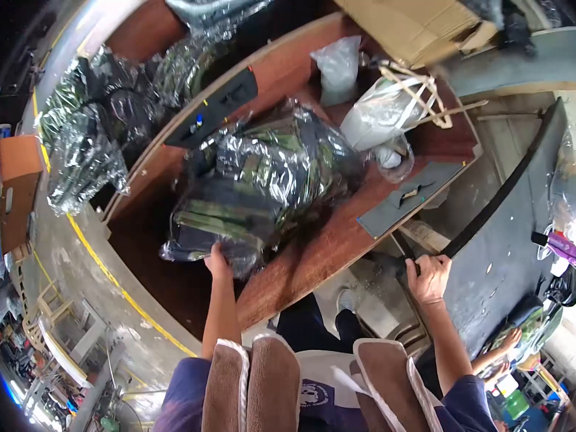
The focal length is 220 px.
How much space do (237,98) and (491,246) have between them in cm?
86.0

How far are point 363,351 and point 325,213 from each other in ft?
2.749

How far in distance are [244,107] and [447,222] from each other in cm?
142.4

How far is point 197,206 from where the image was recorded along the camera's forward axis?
2.557 ft

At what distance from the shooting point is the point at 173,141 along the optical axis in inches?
22.42

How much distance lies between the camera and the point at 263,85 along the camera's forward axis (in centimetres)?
65.1

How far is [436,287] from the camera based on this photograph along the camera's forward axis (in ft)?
1.347

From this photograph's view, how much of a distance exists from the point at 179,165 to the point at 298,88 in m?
0.611

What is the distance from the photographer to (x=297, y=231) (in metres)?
1.043

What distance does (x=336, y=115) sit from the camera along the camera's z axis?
1.084 metres

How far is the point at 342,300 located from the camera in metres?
1.308

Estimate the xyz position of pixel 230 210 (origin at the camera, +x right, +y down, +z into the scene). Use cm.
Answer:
(-20.3, -1.9, 76.2)

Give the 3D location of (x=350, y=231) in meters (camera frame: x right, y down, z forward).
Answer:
(0.217, 0.055, 0.749)

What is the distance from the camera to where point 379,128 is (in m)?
0.686

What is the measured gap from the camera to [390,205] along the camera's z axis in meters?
0.659

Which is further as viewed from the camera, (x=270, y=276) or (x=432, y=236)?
(x=270, y=276)

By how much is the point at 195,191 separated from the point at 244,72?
50.4 centimetres

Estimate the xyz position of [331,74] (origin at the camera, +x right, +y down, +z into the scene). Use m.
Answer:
(0.154, -0.545, 0.706)

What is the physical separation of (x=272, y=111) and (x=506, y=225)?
3.347 ft
